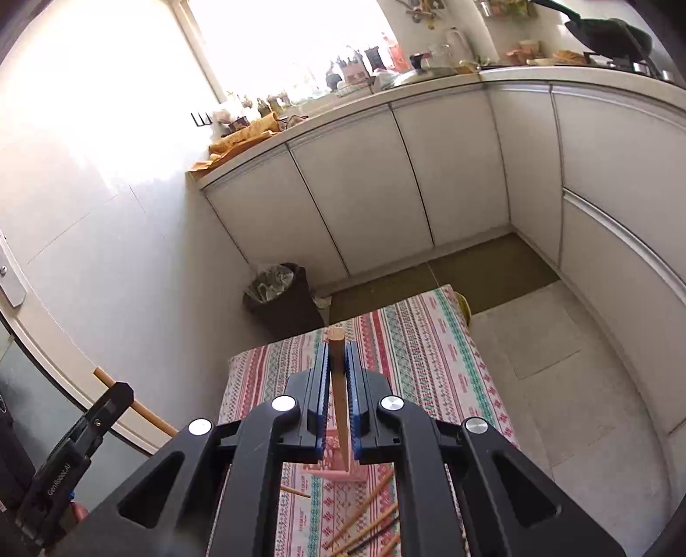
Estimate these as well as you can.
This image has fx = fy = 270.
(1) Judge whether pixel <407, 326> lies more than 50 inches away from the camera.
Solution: Nope
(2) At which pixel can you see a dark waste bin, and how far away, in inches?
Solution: <281, 297>, 37.3 inches
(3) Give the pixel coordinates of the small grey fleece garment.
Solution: Can't see any small grey fleece garment
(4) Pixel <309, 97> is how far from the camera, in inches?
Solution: 49.8 inches
